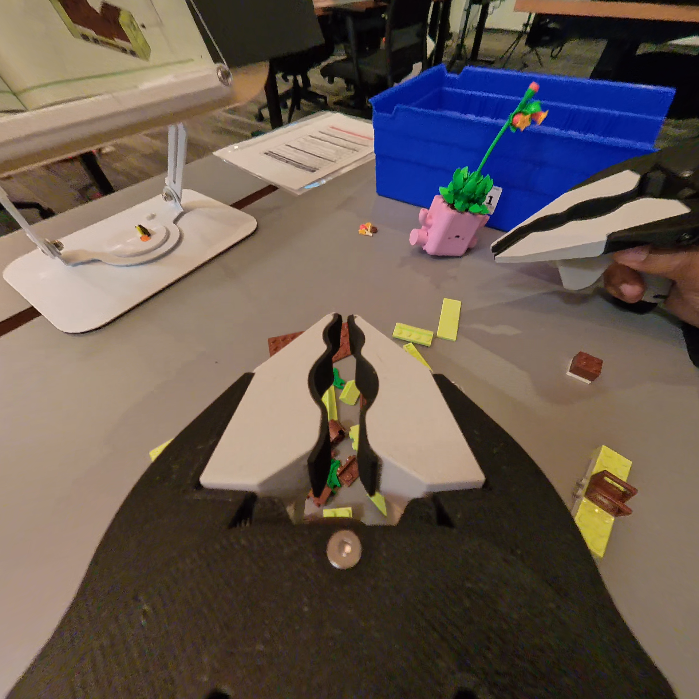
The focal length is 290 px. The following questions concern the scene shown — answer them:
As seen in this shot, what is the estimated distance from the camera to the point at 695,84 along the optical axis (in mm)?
1256

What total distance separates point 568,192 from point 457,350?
141mm

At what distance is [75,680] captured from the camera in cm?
3.8

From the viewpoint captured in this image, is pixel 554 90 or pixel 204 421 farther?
pixel 554 90

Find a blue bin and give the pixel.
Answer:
(529,125)

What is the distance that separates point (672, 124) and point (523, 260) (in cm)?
343.4

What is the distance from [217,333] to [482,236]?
307mm

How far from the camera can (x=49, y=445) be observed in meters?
0.197

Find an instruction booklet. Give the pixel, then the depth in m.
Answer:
(94,34), 0.185 m

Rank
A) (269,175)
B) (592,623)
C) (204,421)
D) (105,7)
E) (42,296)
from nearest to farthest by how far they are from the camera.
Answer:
(592,623) → (204,421) → (105,7) → (42,296) → (269,175)

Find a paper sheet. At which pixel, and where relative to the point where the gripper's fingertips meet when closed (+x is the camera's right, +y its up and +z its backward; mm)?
(303, 151), offset (-78, 318, -339)

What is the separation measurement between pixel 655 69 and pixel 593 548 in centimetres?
225.9

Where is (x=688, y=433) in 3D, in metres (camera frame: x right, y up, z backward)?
(0.231, -0.057, -0.200)

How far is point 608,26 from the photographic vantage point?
3.292ft

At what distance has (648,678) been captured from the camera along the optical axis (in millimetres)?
41

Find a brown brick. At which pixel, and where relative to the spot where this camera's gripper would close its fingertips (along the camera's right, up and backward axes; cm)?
[585, 366], offset (17.5, -2.7, -6.5)

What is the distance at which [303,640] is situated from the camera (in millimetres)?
41

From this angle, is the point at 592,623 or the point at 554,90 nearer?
the point at 592,623

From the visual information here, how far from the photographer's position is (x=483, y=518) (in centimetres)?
5.8

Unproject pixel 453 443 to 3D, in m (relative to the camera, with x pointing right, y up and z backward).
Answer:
(0.026, -0.024, -0.073)

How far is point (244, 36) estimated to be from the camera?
9.74 inches
